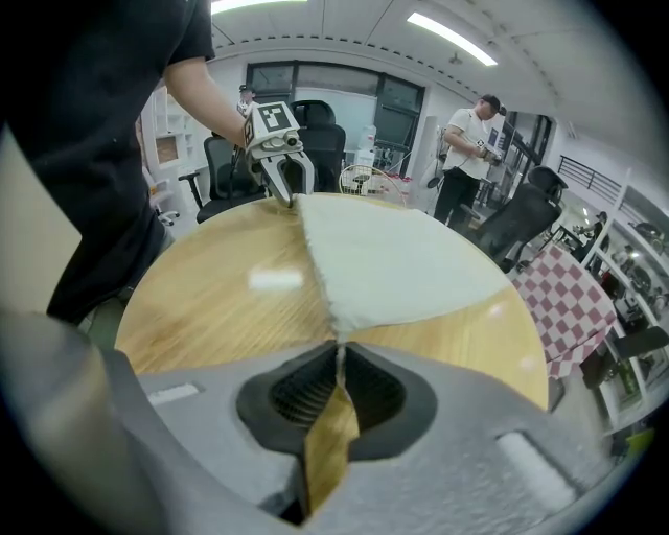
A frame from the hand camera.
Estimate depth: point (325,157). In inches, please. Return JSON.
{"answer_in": 35.3}

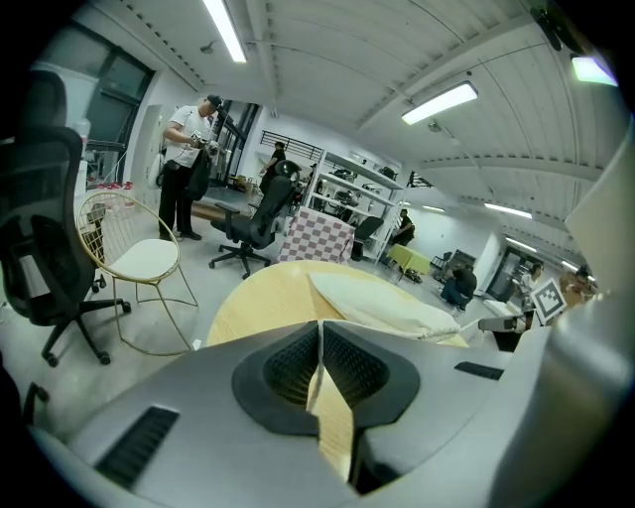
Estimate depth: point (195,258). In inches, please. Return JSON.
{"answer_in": 51.3}

